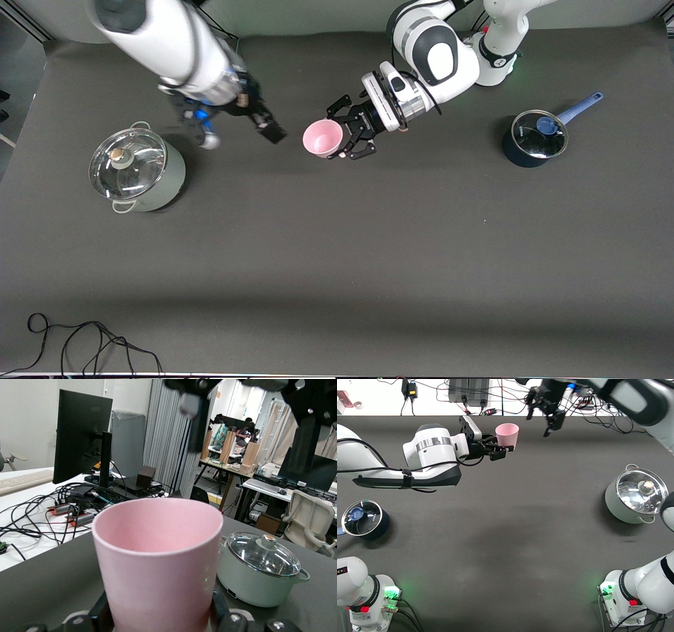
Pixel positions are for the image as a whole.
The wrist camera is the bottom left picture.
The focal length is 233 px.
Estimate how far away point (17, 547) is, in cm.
70.4
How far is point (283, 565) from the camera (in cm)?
69.4
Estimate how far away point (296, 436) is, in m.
0.276
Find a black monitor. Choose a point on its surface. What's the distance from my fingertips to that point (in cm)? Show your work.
Where the fingertips would meet: at (163, 606), depth ≈ 16.4 cm
Black monitor: at (81, 435), depth ≈ 91.2 cm
Ahead = object depth - fingertip depth = 91.2 - 16.4 = 74.8 cm
Right of the fingertips ≈ -37.3 cm
Down from the fingertips ≈ -39.1 cm
Straight-line distance = √(ahead² + right² + down²) = √(74.8² + (-37.3)² + (-39.1)²) = 92.3 cm
